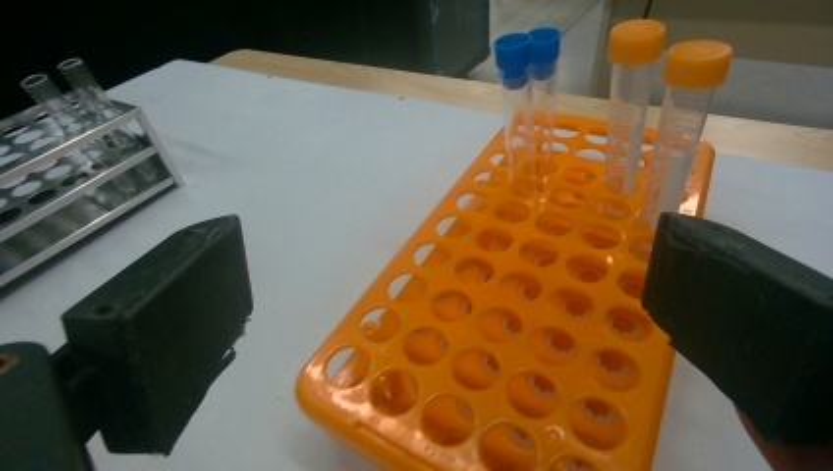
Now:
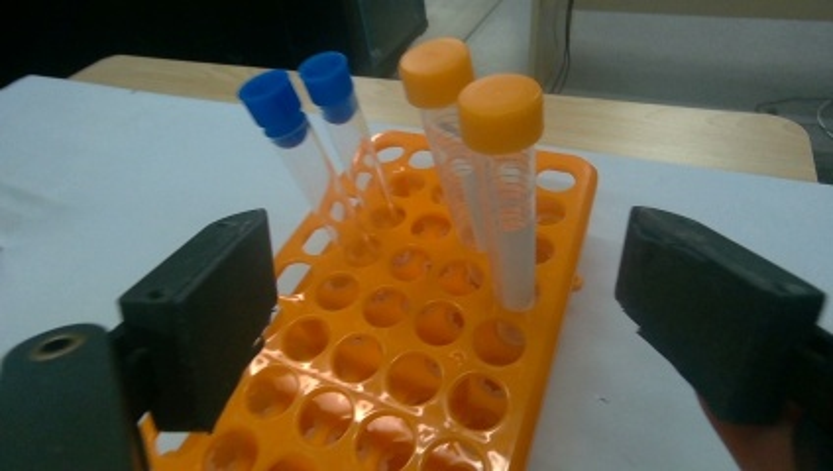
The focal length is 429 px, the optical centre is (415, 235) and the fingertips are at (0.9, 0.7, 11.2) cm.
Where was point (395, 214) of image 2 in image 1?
[550, 165]
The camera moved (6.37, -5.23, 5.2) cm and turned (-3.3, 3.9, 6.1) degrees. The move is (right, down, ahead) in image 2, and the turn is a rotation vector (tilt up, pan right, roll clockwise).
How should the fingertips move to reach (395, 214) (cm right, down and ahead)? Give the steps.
Same point in image 1: (550, 165)
Lens distortion: small
Without the rotation = (550, 165) rotated by (3.3, -3.9, -6.1) degrees = (511, 129)
Disparity in x = 511 - 395 = 116 px
Pixels from centre = 511 - 415 = 96 px
Depth = (focal length · move right - pixels from centre · move ahead) / disparity = (429 · 6.37 - 96 · 5.2) / 116 = (2732.73 - 499.2) / 116 = 2233.53 / 116 = 19.3 cm
Right of the camera = (x - centre x) · depth / focal length = (395 - 415) · 19.3 / 429 = -0.9 cm
Down from the camera = (y - centre y) · depth / focal length = (214 - 235) · 19.3 / 429 = -0.9 cm
Offset = (right, down, depth) - fingertips = (-0.9, -0.9, 19.3) - (0.9, 0.7, 11.2) = (-1.8, -1.6, 8.1) cm
Between the fingers? no
